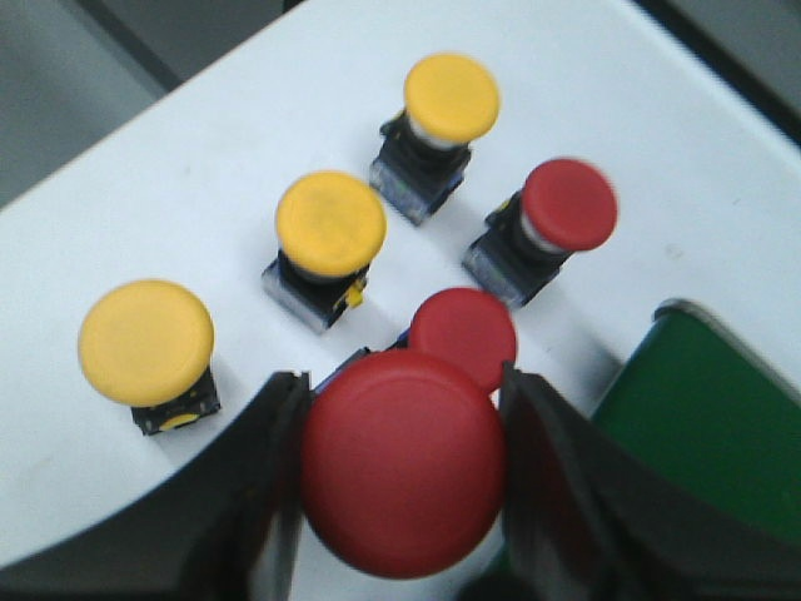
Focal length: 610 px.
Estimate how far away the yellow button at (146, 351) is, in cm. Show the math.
Physical size ~ 3.8 cm
Edges: (146, 281), (146, 406)
Apparent size = 406 - 281 = 125 px
Distance from the camera = focal length * physical size / apparent size = 610 * 3.8 / 125 = 18.5 cm
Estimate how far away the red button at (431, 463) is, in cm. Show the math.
Physical size ~ 3.7 cm
Edges: (303, 463), (505, 463)
Apparent size = 505 - 303 = 202 px
Distance from the camera = focal length * physical size / apparent size = 610 * 3.7 / 202 = 11.2 cm
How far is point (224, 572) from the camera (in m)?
0.069
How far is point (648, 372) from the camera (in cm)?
22.5
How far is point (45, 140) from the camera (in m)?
1.044
